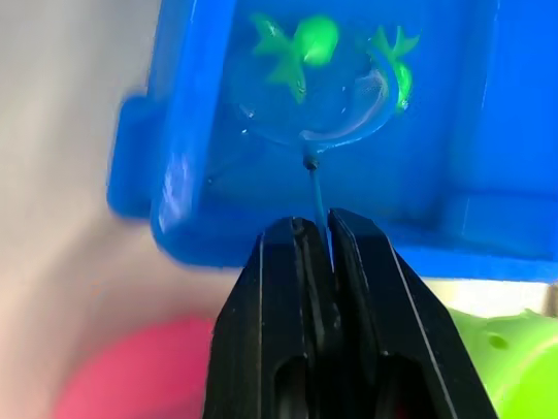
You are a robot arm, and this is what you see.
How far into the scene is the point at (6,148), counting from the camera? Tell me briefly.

Looking through the camera, the point at (6,148) is about 14.7 centimetres away.

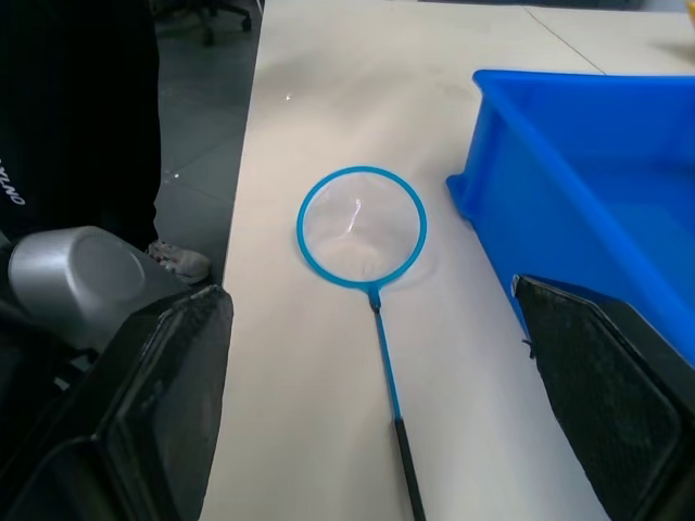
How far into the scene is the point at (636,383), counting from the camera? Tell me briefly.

Looking through the camera, the point at (636,383) is about 6.1 centimetres away.

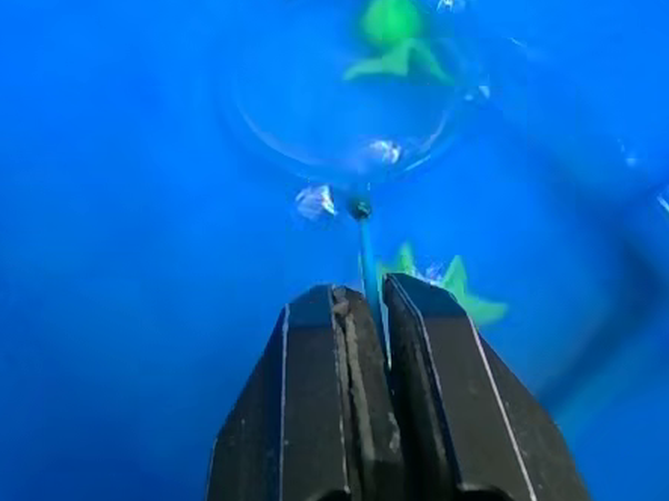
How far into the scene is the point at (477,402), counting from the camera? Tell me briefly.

Looking through the camera, the point at (477,402) is about 6.5 centimetres away.

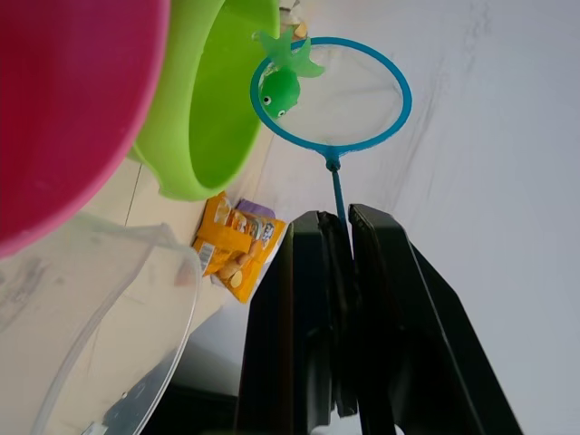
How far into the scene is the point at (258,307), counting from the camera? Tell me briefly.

Looking through the camera, the point at (258,307) is about 6.4 centimetres away.

